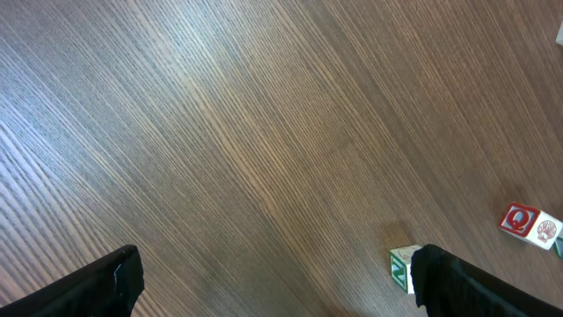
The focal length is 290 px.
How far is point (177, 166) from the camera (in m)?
0.235
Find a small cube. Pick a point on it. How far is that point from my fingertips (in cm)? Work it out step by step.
Where the fingertips would meet: at (280, 260), depth ≈ 9.5 cm
Small cube: at (401, 254), depth ≈ 26.4 cm
Ahead = object depth - fingertip depth = 26.4 - 9.5 = 16.9 cm
Right of the fingertips ≈ 11.1 cm
Down from the fingertips ≈ 5.5 cm
Distance = sqrt(ahead^2 + right^2 + down^2) = sqrt(16.9^2 + 11.1^2 + 5.5^2) = 21.0 cm
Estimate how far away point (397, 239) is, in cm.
27.5
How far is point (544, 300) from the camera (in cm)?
31.4
